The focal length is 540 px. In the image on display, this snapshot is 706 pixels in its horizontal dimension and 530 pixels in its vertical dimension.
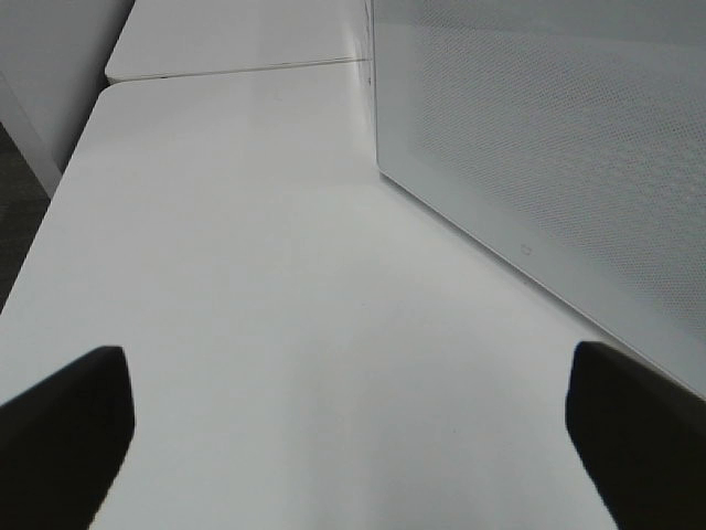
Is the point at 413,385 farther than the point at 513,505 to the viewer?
Yes

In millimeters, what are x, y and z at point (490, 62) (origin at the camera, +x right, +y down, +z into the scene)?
(88, -112, 345)

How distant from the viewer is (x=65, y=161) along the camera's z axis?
611 mm

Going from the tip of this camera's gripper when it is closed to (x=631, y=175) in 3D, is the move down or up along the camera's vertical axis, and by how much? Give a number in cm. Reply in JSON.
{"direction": "up", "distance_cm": 6.9}

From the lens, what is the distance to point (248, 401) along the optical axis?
0.393 meters

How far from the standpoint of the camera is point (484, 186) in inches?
16.41

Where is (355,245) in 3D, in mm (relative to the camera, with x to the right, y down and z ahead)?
(4, 4, 480)

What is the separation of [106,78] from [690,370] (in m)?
0.718

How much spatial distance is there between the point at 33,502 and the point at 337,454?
0.297 metres

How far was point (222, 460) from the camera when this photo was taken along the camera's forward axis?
14.41 inches

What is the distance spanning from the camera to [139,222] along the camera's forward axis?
52.2 centimetres

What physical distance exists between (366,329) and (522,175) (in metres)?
0.163

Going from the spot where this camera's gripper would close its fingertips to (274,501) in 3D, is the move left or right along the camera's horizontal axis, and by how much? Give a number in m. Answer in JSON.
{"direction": "left", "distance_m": 0.048}

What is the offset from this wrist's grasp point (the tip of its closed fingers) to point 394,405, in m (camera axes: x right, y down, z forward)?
(0.030, 0.083, 0.260)

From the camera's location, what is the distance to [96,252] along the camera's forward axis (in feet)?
1.647

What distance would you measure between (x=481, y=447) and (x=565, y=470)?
0.169ft

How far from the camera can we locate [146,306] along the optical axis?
1.498ft

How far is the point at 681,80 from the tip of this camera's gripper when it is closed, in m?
0.234

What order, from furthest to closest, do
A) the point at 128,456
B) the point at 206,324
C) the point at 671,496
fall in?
the point at 206,324 → the point at 128,456 → the point at 671,496

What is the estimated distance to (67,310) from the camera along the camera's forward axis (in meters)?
0.460

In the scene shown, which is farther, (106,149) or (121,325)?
(106,149)

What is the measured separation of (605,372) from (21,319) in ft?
1.570

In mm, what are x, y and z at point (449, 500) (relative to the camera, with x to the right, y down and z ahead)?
(61, 160, 338)

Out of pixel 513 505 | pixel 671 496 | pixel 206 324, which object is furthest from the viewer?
pixel 206 324

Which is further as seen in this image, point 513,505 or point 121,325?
point 121,325

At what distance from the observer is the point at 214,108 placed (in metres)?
0.635

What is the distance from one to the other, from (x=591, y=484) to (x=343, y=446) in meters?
0.156
